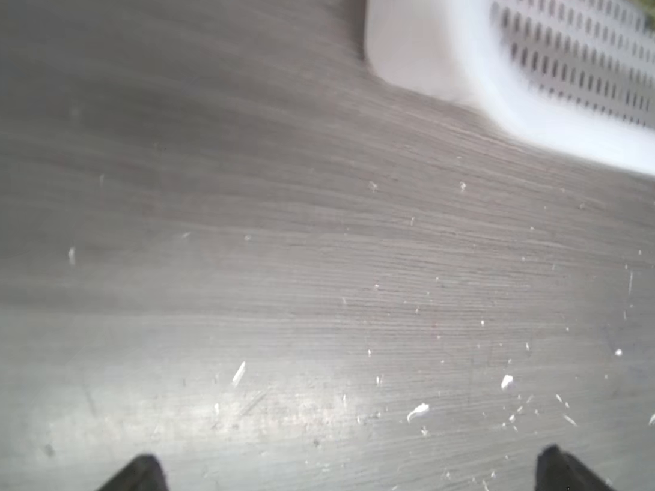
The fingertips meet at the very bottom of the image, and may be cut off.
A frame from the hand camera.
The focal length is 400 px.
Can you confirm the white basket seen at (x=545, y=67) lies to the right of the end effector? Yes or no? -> Yes
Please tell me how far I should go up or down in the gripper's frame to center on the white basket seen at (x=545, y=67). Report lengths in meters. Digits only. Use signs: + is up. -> 0.071
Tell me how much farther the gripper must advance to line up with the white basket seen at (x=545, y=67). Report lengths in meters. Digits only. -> 0.217
